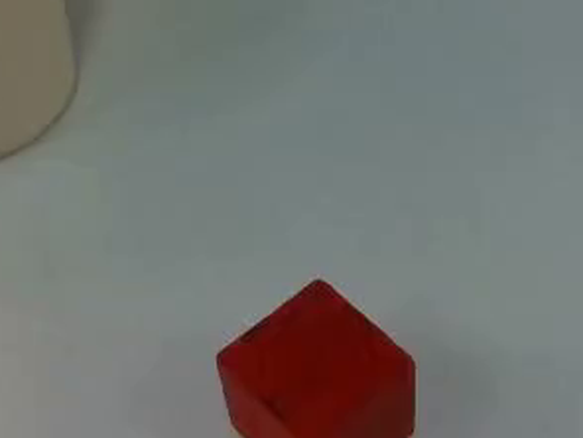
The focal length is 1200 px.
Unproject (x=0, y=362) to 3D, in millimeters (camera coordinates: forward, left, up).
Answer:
(476, 115, -57)

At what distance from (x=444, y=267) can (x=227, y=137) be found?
0.412 feet

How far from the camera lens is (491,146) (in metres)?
0.531

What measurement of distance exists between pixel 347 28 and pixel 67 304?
0.670ft

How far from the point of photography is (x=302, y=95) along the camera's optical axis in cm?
56.5

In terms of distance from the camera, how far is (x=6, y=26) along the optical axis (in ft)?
1.641

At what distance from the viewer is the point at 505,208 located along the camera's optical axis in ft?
1.662

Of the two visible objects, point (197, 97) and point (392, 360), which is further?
point (197, 97)

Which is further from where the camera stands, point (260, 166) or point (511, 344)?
point (260, 166)

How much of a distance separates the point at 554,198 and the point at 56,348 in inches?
8.48

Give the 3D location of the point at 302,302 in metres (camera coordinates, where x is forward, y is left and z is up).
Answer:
(0.414, -0.004, -0.029)

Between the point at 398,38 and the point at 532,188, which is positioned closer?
the point at 532,188

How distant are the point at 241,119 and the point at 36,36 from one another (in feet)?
0.328

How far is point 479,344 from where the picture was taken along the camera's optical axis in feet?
1.512

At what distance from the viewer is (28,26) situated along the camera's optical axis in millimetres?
514

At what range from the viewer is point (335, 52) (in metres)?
0.585

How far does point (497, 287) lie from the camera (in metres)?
0.478

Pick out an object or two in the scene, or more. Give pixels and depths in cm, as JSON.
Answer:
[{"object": "red block", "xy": [318, 393], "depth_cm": 39.0}]
